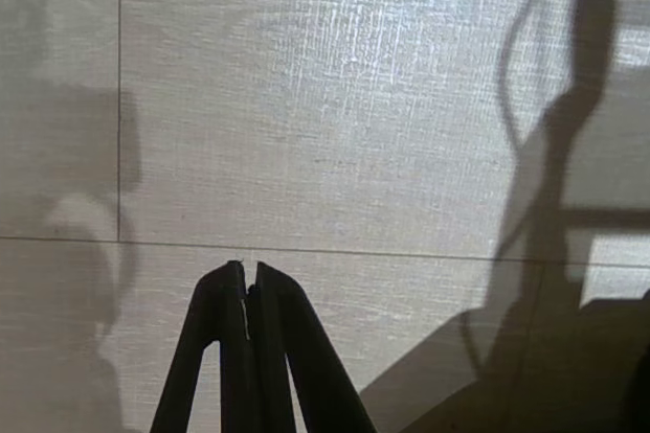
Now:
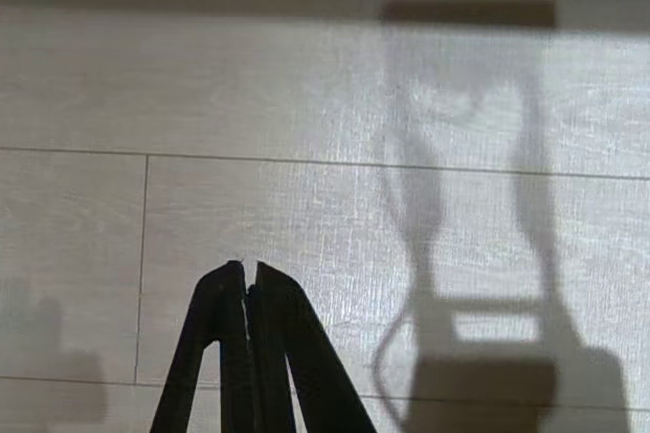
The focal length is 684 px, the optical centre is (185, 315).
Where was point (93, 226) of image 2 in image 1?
[46, 21]
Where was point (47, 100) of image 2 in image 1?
out of view
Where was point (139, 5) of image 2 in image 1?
out of view
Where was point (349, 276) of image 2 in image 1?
[410, 95]
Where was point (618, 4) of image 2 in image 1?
out of view
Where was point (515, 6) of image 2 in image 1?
out of view
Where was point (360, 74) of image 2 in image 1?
out of view
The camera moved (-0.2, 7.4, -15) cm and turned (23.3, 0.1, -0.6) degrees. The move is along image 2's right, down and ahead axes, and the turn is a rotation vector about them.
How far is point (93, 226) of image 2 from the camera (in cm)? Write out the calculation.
Match in image 1: (46, 21)
Lens distortion: small
With the camera's turn undone = (46, 21) rotated by (-23.3, -0.1, 0.6) degrees = (58, 314)
Disparity in y = 314 − 226 = 88 px
Pixels from centre = 314 − 315 = -1 px
Depth = (focal length × move down − pixels from centre × move ahead) / disparity = (684 × 7.4 − (-1) × (-15)) / 88 = (5061.6 − 15) / 88 = 5046.6 / 88 = 57.3 cm
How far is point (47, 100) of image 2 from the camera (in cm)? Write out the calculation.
Match in image 1: out of view, so can't triangulate
Depth by eye ≈ 58.4 cm
